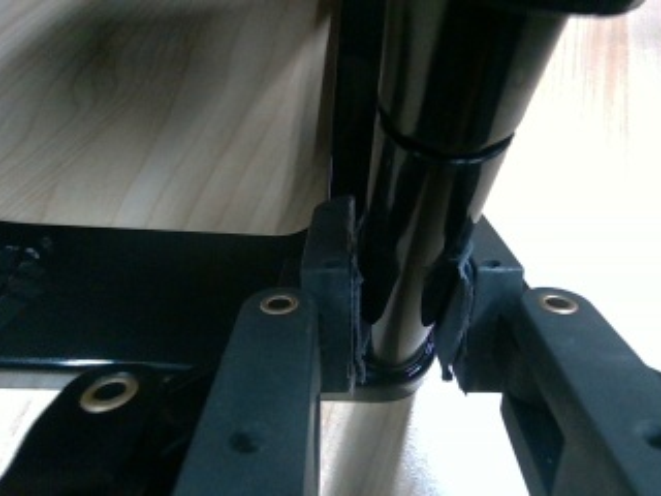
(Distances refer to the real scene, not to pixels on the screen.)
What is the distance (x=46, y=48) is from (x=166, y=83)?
54 mm

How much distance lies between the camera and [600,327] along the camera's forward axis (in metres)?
0.066

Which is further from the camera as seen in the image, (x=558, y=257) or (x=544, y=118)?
(x=544, y=118)

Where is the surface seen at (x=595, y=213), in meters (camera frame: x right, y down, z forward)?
(0.088, -0.011, 0.141)

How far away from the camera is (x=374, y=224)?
2.94 inches

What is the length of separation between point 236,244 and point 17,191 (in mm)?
78

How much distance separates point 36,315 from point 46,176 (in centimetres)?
6.2

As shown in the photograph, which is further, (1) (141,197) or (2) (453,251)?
(1) (141,197)

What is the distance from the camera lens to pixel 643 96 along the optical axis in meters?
0.175

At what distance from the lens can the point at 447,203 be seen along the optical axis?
0.064 m

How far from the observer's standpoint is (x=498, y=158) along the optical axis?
0.198 feet

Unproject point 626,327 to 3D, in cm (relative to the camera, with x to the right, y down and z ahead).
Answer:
(8.3, 2.2, 11.9)

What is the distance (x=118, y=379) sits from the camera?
63 millimetres

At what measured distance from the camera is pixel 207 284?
11.0 cm

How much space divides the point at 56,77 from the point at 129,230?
9.5cm

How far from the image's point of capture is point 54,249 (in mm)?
116

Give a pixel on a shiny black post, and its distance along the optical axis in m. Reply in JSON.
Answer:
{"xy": [443, 156], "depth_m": 0.058}
